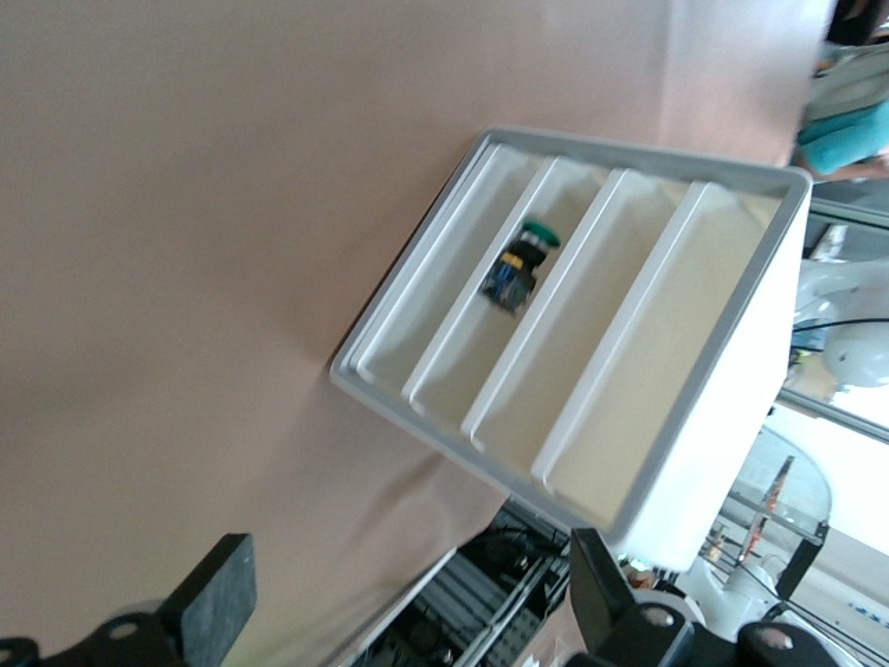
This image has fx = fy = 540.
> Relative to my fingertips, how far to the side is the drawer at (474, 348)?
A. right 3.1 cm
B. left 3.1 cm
A. right 3.1 cm
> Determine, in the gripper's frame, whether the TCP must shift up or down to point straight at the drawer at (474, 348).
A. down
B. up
B. up
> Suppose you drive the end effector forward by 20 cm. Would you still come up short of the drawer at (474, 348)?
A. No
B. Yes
B. Yes
